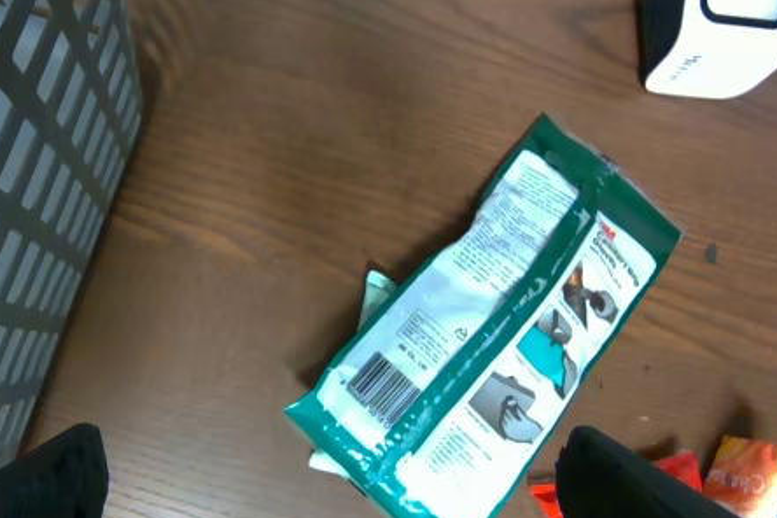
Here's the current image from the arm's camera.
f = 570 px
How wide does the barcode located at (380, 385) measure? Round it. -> Somewhere near 4 centimetres.
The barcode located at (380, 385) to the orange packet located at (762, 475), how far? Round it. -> My estimate is 25 centimetres.
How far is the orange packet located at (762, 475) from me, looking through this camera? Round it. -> It's roughly 35 centimetres from the lens.
